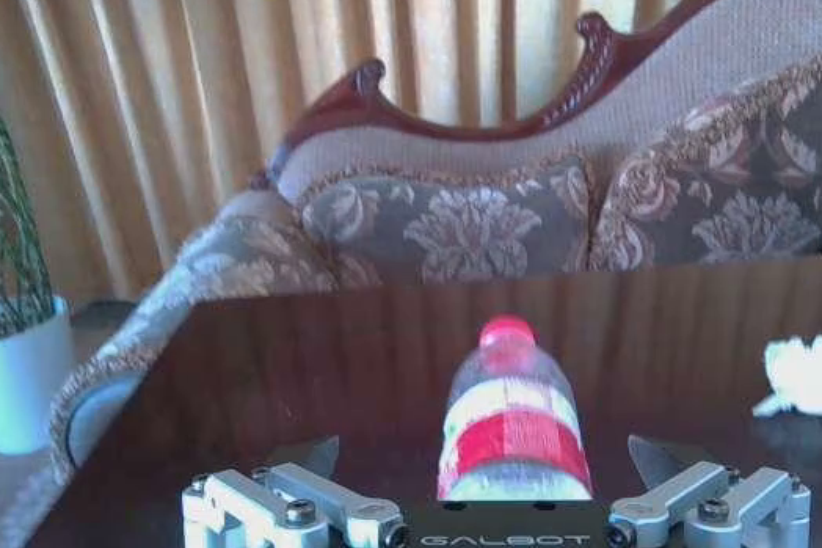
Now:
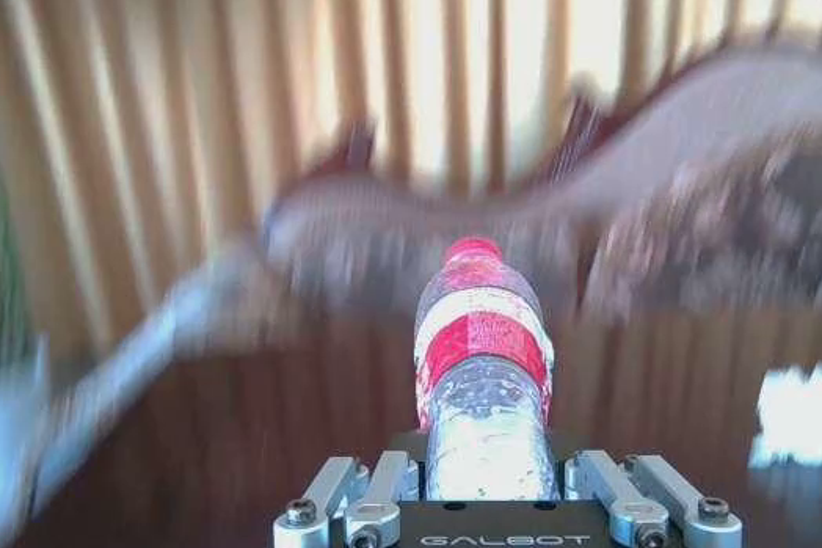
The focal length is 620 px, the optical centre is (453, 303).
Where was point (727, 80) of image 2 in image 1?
[747, 11]
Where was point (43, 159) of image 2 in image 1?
[44, 97]
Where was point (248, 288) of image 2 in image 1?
[258, 231]
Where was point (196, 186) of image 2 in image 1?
[201, 124]
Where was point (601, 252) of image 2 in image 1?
[612, 192]
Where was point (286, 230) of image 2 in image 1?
[296, 171]
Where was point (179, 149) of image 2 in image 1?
[181, 87]
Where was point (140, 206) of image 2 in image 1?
[145, 146]
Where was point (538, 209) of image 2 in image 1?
[549, 148]
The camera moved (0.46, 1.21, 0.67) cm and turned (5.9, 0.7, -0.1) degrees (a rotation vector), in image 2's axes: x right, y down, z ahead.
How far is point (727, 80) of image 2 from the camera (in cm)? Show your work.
Same point in image 1: (747, 11)
Lens distortion: small
With the camera's turn undone = (747, 11) rotated by (-5.9, -0.7, 0.1) degrees = (726, 87)
Parallax in y = 87 - 80 = 7 px, too small to triangulate
Depth by eye ≈ 157.8 cm
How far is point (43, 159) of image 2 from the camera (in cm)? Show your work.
Same point in image 1: (44, 97)
Lens distortion: small
With the camera's turn undone = (44, 97) rotated by (-5.9, -0.7, 0.1) degrees = (45, 164)
Parallax in y = 164 - 159 = 5 px, too small to triangulate
Depth by eye ≈ 202.9 cm
